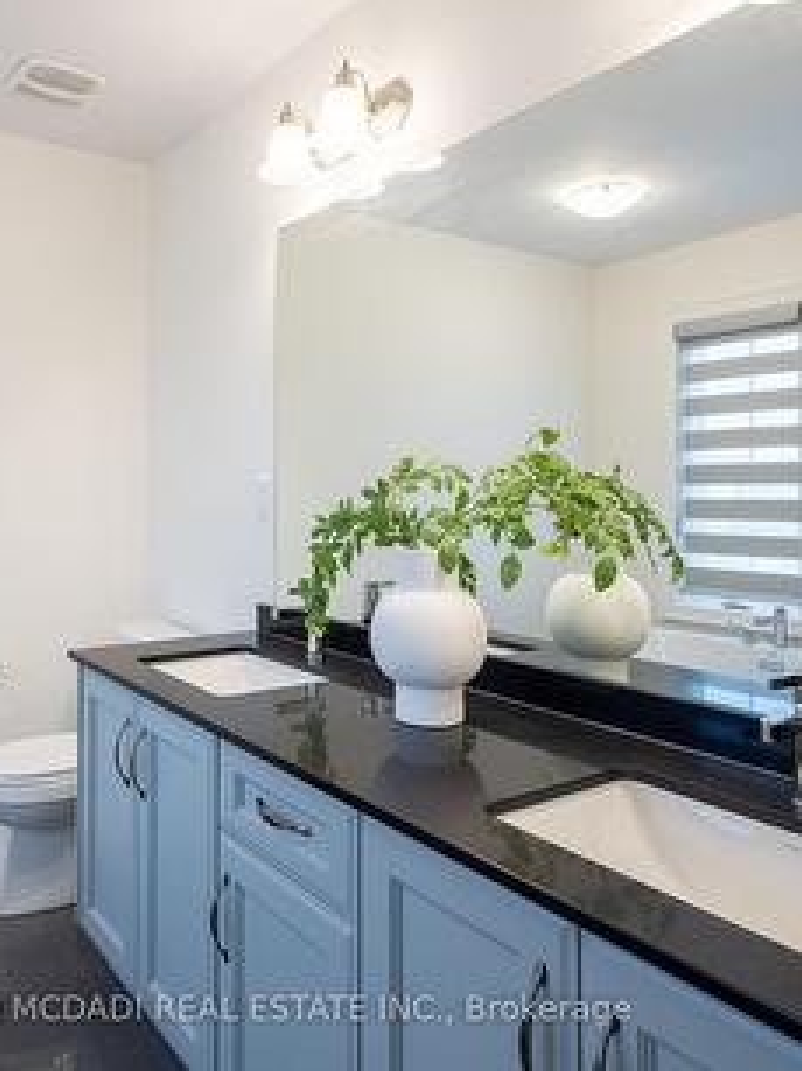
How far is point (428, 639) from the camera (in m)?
1.508
